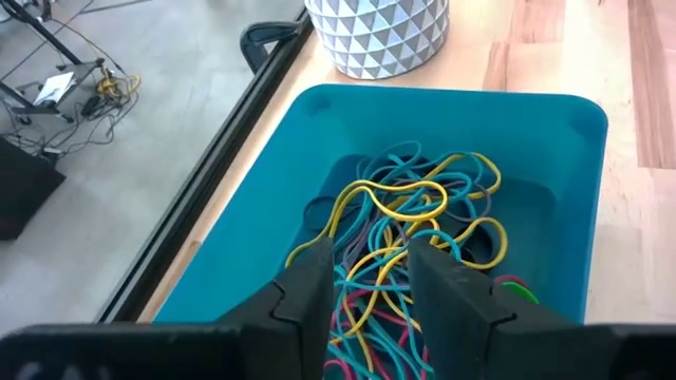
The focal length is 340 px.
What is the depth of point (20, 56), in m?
3.25
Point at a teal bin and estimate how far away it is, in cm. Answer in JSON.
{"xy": [539, 132], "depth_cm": 19.5}
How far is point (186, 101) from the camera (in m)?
2.11
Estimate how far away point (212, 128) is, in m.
1.86
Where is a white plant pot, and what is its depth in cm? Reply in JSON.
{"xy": [381, 35], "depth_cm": 29.1}
